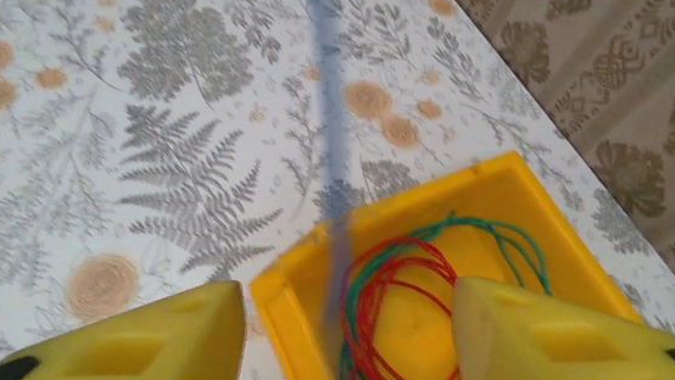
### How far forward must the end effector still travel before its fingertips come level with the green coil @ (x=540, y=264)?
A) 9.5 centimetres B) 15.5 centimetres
B

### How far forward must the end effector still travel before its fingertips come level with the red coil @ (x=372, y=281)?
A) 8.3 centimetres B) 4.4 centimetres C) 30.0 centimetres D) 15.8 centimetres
D

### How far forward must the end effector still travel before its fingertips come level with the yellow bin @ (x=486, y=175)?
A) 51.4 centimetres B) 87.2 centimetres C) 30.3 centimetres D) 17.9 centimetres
D

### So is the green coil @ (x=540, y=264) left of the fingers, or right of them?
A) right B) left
A

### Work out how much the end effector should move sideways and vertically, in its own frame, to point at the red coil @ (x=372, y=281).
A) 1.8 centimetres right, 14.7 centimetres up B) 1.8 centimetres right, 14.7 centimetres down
B

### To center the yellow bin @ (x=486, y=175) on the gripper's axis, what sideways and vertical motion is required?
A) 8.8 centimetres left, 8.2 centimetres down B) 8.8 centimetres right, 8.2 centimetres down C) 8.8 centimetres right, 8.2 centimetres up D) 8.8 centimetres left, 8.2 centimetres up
B

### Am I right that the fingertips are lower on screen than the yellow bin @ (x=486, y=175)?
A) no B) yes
B

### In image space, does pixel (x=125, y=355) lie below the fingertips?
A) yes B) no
A

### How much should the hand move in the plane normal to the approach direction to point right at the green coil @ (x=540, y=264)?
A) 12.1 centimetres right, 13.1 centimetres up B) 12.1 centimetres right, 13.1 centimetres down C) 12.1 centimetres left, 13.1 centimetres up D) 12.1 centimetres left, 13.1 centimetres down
B

